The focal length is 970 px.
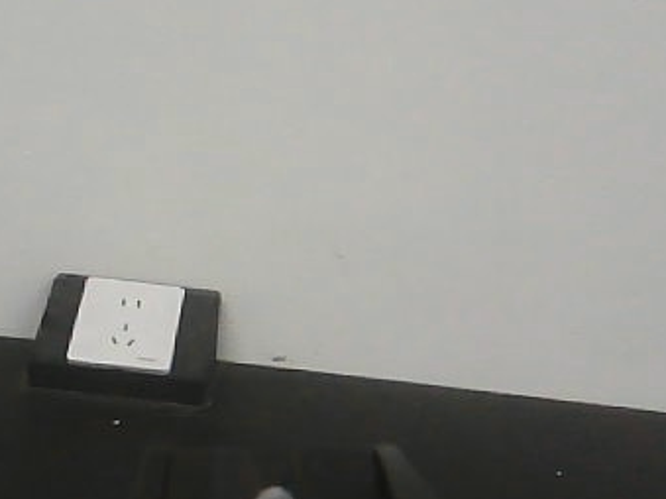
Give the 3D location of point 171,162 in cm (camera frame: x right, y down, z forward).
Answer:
(-13.7, -7.4, 81.5)

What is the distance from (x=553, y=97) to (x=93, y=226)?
40.1 cm

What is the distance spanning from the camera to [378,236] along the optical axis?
0.84 m

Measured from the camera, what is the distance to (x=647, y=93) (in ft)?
2.64

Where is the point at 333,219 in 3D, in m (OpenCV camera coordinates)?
(0.000, -0.026, 0.834)

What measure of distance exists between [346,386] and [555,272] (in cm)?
20.6

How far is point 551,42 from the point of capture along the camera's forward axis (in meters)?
0.79

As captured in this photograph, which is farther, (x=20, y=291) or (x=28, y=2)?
(x=20, y=291)

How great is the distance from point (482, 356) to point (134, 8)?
42.5 centimetres

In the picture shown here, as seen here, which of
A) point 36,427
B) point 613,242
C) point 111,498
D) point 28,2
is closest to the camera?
point 111,498

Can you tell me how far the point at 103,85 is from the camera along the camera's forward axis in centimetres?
79.3

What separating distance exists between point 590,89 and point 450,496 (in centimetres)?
34.4

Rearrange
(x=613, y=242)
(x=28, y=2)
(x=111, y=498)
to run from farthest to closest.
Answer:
(x=613, y=242), (x=28, y=2), (x=111, y=498)

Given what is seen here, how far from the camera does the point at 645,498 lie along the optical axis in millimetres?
745

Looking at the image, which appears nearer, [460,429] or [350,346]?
[460,429]

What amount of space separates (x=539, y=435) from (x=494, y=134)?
252mm

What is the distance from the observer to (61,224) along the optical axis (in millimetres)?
831

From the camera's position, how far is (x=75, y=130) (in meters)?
0.81

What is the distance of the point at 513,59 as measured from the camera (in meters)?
0.79

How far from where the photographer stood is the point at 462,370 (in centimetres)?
88.3

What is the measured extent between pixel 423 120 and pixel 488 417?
258 millimetres

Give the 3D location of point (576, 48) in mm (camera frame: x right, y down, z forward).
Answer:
(193, -160, 791)

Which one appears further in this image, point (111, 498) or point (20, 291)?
point (20, 291)
